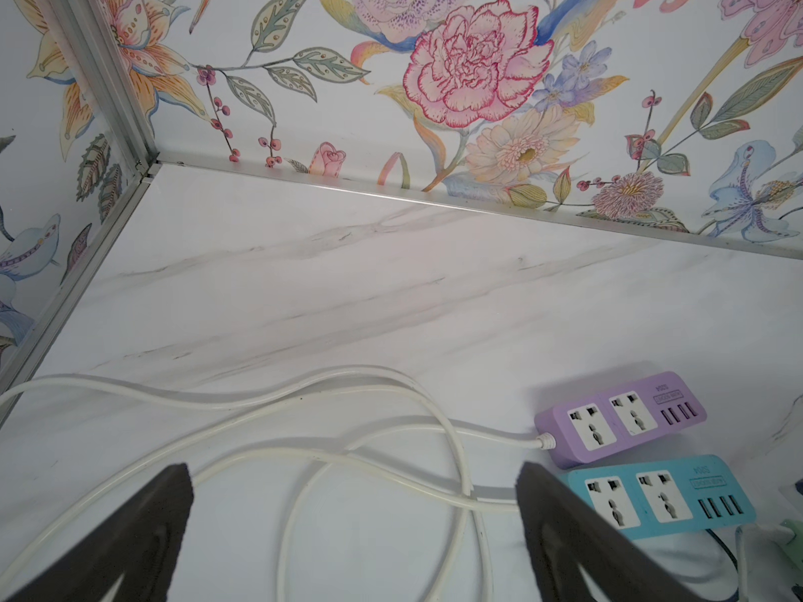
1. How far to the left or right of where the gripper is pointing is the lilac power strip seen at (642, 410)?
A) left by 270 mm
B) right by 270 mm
B
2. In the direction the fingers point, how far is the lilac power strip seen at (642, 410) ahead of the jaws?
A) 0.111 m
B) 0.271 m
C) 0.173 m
C
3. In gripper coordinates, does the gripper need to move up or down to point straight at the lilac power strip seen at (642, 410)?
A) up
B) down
B
